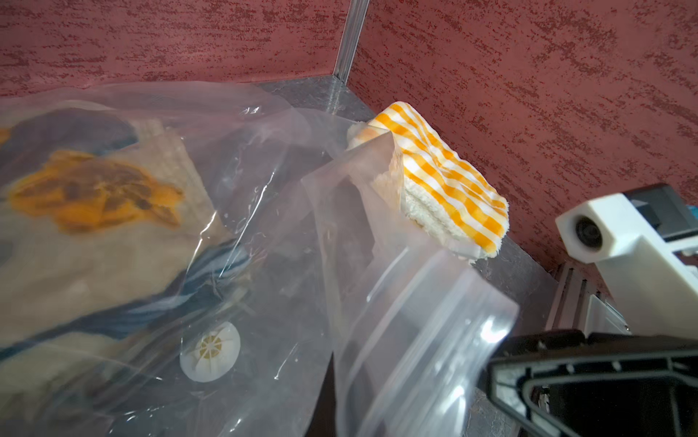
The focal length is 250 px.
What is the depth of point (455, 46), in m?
0.524
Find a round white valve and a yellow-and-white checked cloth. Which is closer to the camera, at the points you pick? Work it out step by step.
Round white valve: pixel (207, 361), depth ≈ 23.5 cm
Yellow-and-white checked cloth: pixel (454, 205), depth ≈ 32.6 cm
Depths: 23.5 < 32.6
Answer: round white valve
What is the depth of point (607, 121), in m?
0.409
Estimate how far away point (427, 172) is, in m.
0.353
